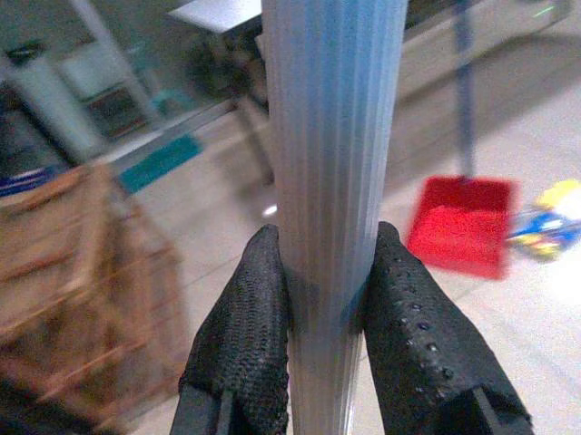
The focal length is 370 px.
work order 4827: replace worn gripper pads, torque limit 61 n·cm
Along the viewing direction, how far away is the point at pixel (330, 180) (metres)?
Approx. 0.063 m

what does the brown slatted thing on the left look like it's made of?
it looks like it's made of wood.

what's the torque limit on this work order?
the torque limit is 61 n·cm.

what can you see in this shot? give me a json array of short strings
["black gripper fingers", "long pale cylindrical object", "red dustpan-like object", "blue pole", "brown slatted wooden-looking object", "blue, yellow and white item", "light floor"]

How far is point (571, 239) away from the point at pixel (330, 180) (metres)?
Approx. 1.131 m

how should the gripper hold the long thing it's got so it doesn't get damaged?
keep a gentle, even grip on both sides and avoid squeezing hard enough to crush or bend it.

